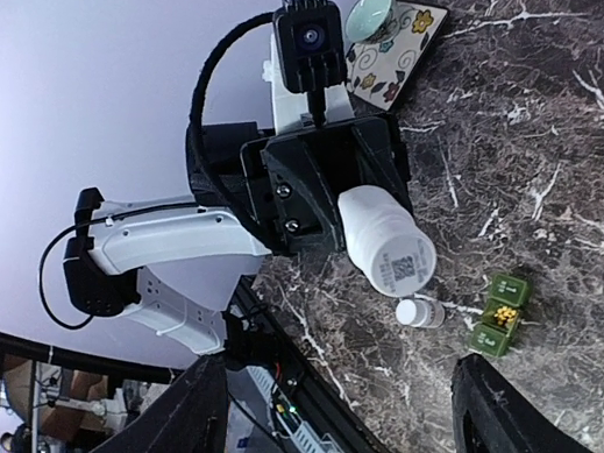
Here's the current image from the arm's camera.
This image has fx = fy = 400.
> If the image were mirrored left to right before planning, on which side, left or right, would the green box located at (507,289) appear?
Left.
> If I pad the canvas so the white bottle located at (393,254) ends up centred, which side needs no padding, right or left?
Left.
